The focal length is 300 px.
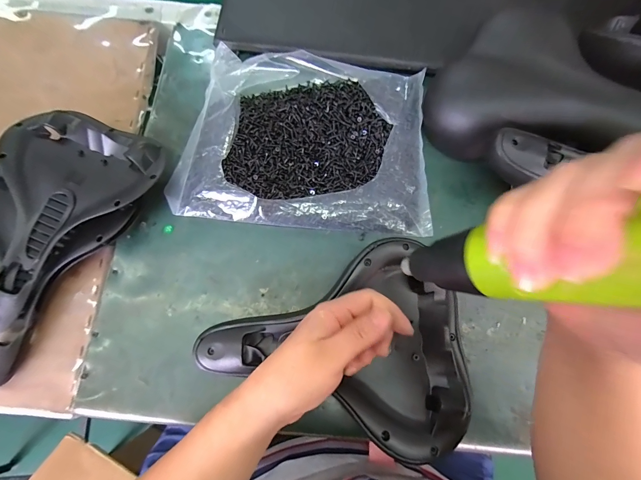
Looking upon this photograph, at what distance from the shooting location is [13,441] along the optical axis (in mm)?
904

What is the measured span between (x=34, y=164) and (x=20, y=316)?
0.546ft

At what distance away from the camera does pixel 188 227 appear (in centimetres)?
36.4

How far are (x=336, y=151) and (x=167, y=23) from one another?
0.32 metres

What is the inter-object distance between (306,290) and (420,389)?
0.492ft

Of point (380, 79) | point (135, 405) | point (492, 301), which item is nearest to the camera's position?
point (135, 405)

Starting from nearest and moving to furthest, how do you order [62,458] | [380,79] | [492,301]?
1. [492,301]
2. [380,79]
3. [62,458]

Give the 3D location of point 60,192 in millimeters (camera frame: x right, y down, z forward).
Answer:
(-287, -52, 335)

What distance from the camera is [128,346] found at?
0.33 m

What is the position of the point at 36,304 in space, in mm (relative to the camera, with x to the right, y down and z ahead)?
(-304, 69, 325)

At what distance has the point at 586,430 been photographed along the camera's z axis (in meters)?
0.17

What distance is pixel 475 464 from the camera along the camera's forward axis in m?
0.38

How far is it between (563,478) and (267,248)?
0.31 metres

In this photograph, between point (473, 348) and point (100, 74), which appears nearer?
point (473, 348)

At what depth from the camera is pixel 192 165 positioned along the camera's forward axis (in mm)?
369

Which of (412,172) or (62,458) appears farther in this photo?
(62,458)

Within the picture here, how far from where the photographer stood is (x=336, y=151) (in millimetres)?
380

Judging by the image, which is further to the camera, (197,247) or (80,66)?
(80,66)

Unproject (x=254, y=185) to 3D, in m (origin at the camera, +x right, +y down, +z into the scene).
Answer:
(-0.078, -0.065, 0.359)

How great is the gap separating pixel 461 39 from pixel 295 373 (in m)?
0.43

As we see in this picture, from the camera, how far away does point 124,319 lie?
1.107 ft

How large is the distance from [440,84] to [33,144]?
0.49 meters

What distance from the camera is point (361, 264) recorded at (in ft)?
0.96
